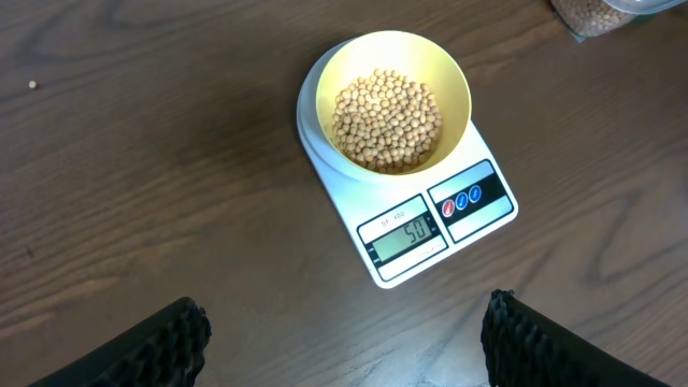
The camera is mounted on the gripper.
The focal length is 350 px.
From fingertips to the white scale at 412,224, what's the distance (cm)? Around 22.5 centimetres
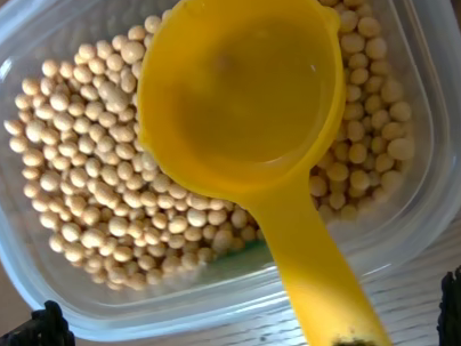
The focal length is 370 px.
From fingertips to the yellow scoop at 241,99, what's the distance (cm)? Around 7.5 centimetres
